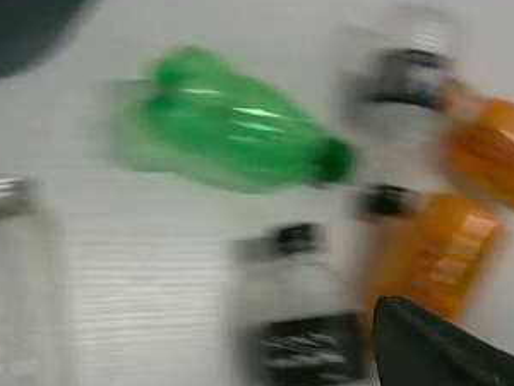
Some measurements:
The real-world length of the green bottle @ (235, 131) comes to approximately seven inches.
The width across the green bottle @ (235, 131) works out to three inches.
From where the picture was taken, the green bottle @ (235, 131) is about sixteen inches away.
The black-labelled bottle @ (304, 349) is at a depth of fifteen inches.
